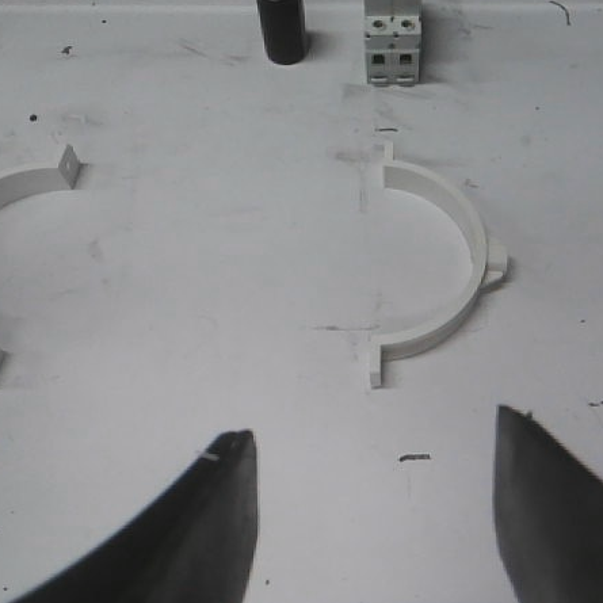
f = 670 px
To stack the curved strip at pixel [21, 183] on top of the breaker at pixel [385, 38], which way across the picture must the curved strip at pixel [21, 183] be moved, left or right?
right
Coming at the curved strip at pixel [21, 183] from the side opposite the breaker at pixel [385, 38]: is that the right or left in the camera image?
left
